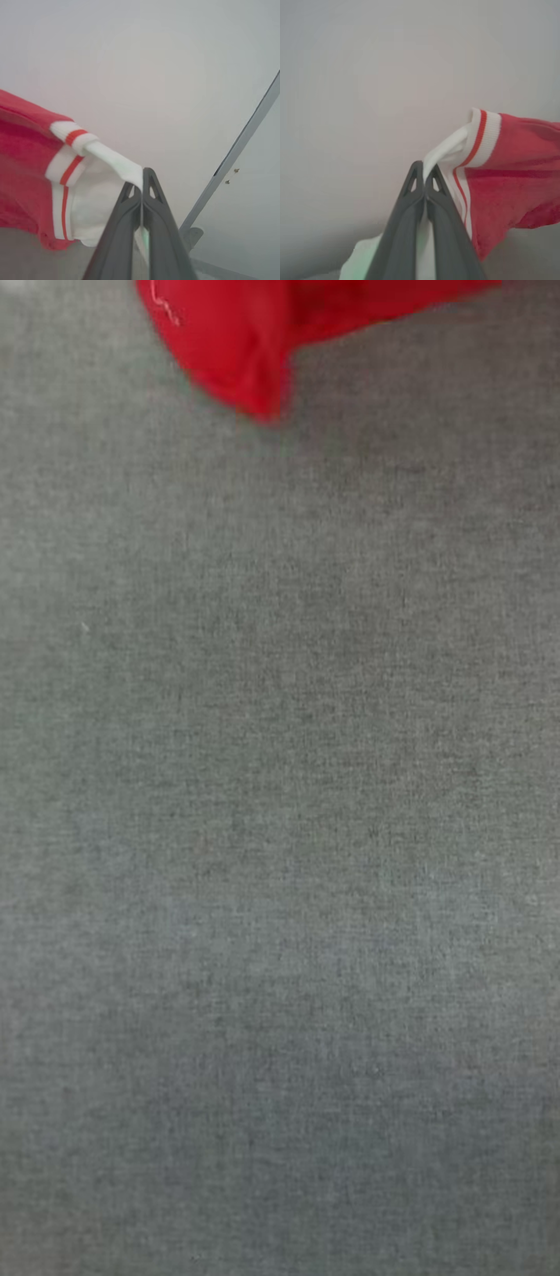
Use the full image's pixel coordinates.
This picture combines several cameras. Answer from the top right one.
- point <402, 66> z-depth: 30.3 cm.
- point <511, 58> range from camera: 38.5 cm.
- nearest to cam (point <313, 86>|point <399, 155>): Point <313, 86>.
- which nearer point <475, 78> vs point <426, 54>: Point <426, 54>.
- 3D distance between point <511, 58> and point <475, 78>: 9.5 cm.
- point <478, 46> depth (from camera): 34.4 cm.
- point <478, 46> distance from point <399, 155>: 24.6 cm.
